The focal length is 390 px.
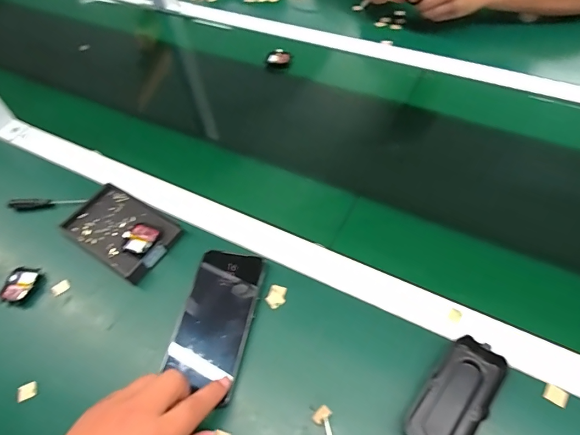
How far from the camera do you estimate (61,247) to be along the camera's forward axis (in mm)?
501

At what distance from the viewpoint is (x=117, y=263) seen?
1.553ft

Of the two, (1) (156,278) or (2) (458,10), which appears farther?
(2) (458,10)

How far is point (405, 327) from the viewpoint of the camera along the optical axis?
1.317ft

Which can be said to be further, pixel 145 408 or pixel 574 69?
pixel 574 69

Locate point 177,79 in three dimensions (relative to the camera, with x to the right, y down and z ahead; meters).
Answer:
(-0.325, -0.398, 1.124)

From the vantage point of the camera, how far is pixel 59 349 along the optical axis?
1.409 feet

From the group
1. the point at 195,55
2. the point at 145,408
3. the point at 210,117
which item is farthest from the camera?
the point at 210,117

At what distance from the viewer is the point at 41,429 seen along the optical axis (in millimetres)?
391

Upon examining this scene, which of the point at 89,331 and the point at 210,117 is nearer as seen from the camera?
the point at 89,331

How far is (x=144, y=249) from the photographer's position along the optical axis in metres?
0.472

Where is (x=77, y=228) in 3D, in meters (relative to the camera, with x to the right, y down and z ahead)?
(-0.274, 0.015, 0.504)

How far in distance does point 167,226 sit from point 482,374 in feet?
1.247

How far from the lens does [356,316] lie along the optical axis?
424 mm

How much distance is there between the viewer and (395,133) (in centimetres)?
98.2

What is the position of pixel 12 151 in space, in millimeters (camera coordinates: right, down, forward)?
(-441, -105, 621)

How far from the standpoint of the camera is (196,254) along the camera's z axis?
19.19 inches

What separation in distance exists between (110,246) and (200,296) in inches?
5.62

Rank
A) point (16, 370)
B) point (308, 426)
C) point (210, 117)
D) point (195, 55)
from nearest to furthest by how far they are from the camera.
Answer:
point (308, 426) < point (16, 370) < point (195, 55) < point (210, 117)

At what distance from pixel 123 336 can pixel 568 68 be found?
2.778 feet

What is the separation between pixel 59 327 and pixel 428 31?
2.611ft

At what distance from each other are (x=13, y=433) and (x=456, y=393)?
0.436m

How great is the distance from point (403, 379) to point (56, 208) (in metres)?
0.497
